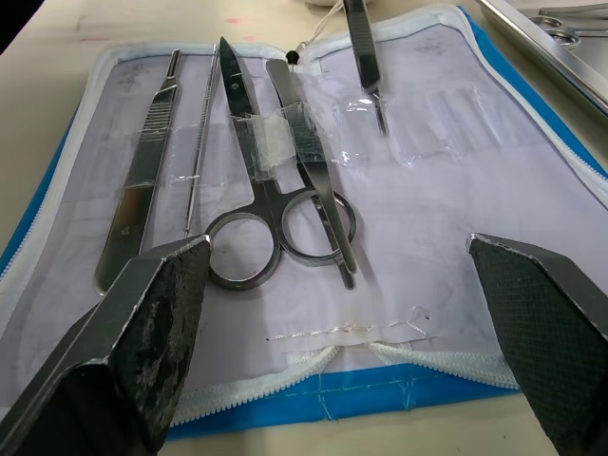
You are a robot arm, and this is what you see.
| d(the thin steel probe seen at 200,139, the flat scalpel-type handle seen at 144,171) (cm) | 2.3 |
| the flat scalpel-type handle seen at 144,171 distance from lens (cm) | 12.2 |
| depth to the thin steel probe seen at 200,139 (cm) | 13.2 |
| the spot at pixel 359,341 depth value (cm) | 8.8 |
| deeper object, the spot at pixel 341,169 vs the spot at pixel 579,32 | spot at pixel 579,32 |
